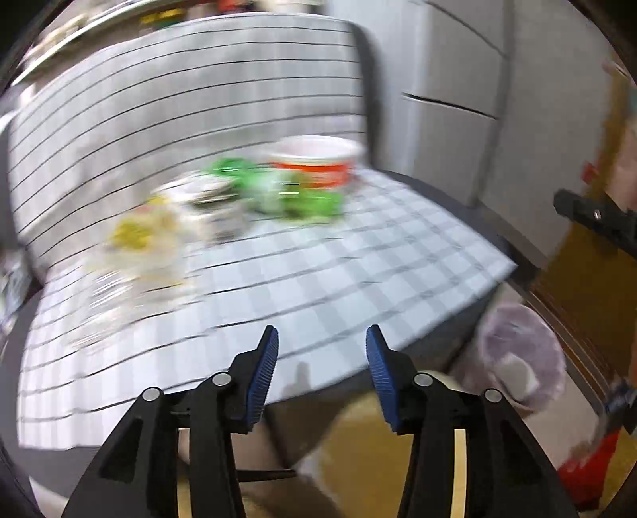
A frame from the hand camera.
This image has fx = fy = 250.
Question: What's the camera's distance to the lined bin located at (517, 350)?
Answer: 39.9 cm

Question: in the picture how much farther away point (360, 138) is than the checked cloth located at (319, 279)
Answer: 20.9 cm

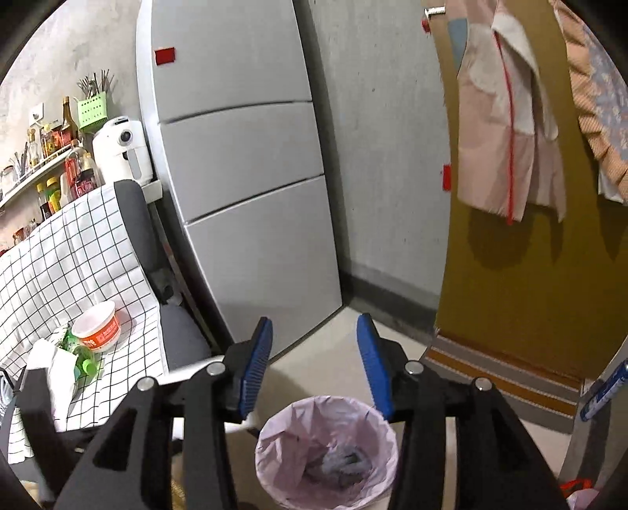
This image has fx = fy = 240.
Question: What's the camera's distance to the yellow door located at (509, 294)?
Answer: 50.1 cm

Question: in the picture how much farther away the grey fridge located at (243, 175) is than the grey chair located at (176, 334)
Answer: 20.5 cm

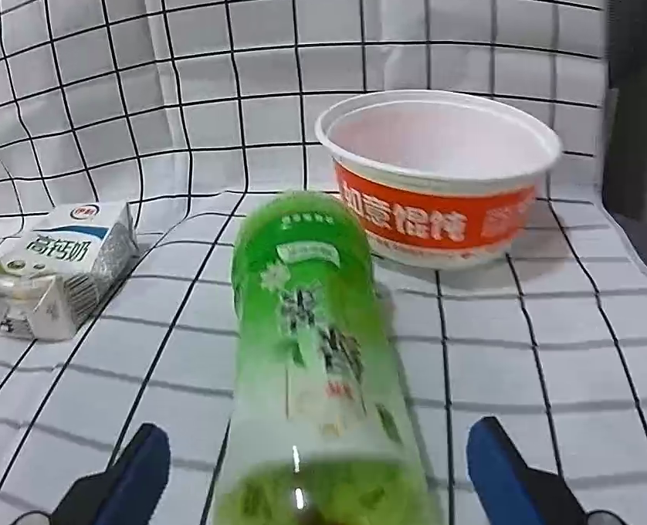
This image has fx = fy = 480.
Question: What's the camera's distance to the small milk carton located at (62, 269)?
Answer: 23.2 cm

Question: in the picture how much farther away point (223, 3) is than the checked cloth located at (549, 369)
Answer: 8.9 cm

